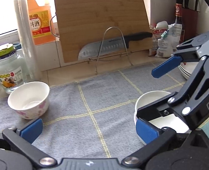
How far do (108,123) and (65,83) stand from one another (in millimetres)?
198

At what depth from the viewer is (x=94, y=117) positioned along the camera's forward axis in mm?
320

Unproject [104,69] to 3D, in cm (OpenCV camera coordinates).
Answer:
(0.0, -5.5, 50.7)

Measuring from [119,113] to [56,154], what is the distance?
0.544 feet

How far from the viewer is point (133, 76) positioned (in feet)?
1.51

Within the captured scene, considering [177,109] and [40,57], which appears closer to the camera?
[177,109]

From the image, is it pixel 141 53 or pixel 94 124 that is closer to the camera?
pixel 94 124

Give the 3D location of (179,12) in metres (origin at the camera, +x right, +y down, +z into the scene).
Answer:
(0.337, -0.316, 0.513)

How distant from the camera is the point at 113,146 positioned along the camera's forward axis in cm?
25.5

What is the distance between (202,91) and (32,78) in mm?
484

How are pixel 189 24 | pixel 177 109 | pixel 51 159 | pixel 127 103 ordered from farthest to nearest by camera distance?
pixel 189 24, pixel 127 103, pixel 177 109, pixel 51 159

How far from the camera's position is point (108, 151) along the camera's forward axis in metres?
0.24

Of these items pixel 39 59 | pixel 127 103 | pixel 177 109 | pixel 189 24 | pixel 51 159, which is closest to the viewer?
pixel 51 159

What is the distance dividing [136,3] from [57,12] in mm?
304

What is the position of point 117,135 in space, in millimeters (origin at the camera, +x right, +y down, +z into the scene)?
(28, 100, 276)

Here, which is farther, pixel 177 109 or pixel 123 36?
pixel 123 36

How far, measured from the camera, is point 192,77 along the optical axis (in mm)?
124

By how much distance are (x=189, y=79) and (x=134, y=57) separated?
1.591 feet

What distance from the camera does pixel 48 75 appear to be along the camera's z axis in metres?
0.49

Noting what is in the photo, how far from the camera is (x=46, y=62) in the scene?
507 millimetres

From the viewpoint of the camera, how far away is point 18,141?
0.07 meters

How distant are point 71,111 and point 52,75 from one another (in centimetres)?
21.2

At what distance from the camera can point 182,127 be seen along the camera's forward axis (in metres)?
0.25
